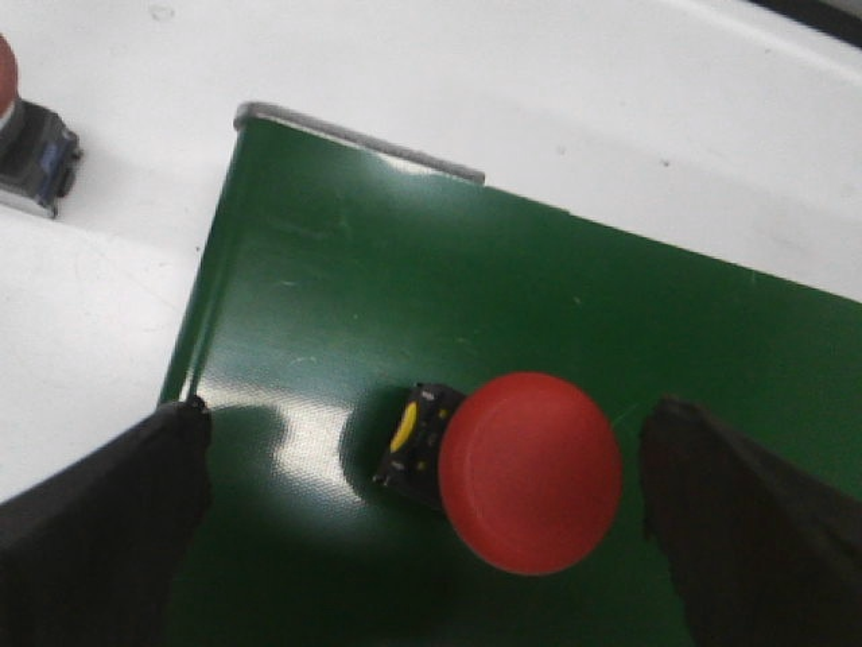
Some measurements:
(1) In this image, is the red button at (x=531, y=464) narrower than 0.06 m? Yes or no?
Solution: Yes.
(2) How far is the red button at (x=531, y=464) from where the picture was taken? In m, please. Leave out the unit.
Solution: 0.128
